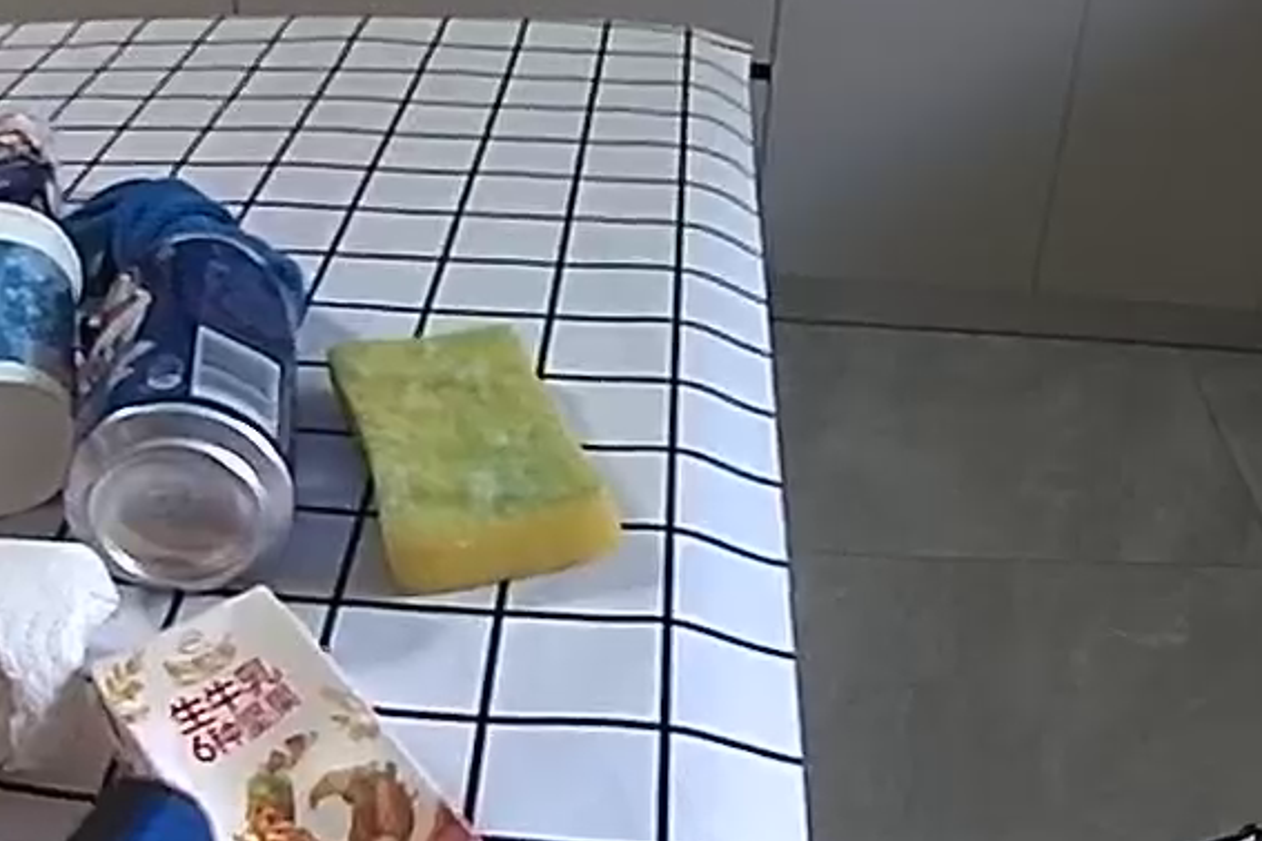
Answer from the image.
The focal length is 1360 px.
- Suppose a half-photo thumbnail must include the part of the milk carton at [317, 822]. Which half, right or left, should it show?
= left
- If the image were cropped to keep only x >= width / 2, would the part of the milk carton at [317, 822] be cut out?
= yes
